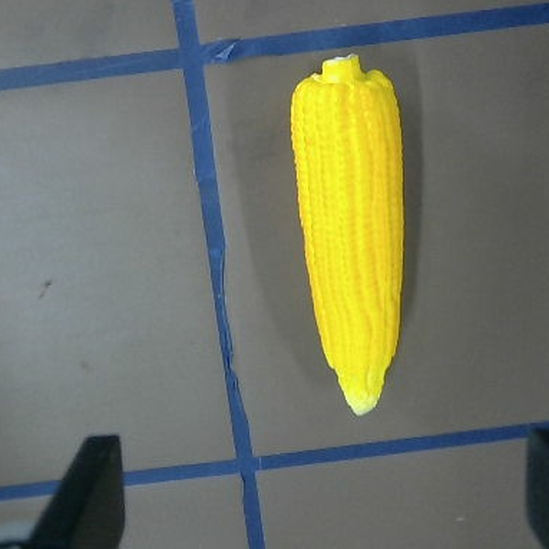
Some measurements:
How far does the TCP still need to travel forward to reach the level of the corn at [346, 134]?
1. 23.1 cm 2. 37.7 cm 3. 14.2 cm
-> 3.
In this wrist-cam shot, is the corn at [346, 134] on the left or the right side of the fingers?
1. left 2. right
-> 2.
